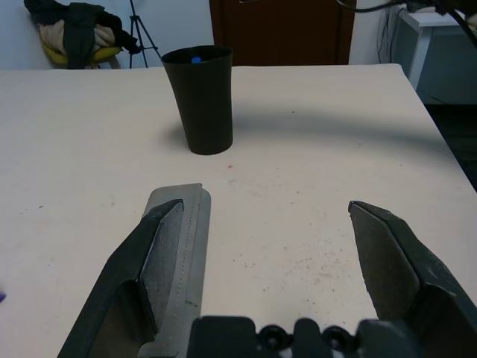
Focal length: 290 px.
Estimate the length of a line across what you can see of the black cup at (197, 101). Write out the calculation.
Actual span ≈ 13.0 cm
Edge pixels: (197, 47), (197, 153)
Span in the image = 153 - 47 = 106 px
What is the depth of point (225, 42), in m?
2.09
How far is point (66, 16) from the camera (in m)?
1.40
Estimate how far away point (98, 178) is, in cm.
35.1
